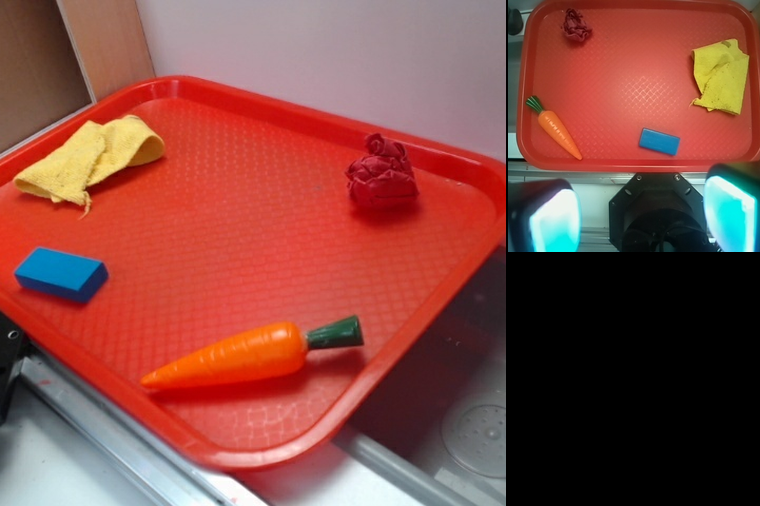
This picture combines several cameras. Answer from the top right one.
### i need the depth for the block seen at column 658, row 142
About 270 mm from the camera.

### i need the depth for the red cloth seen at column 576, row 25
About 259 mm from the camera.

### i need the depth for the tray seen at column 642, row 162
About 275 mm from the camera.

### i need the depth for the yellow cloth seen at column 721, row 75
About 268 mm from the camera.

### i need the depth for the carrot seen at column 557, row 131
About 260 mm from the camera.

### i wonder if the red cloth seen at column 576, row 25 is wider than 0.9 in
Yes.

